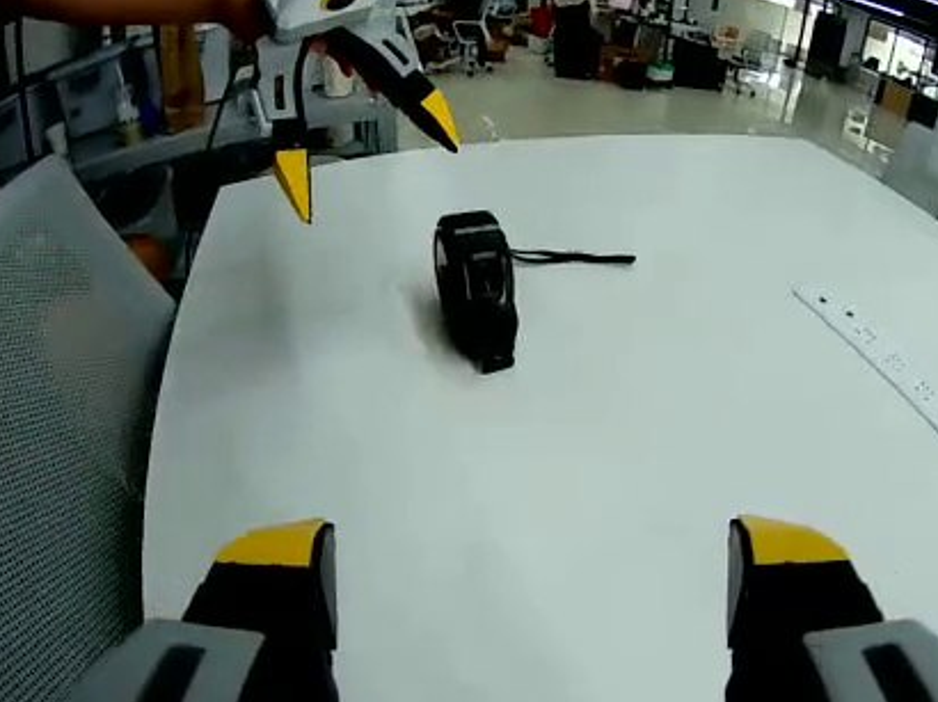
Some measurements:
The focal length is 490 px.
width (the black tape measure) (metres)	0.052
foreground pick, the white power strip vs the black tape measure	black tape measure
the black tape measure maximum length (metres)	0.109
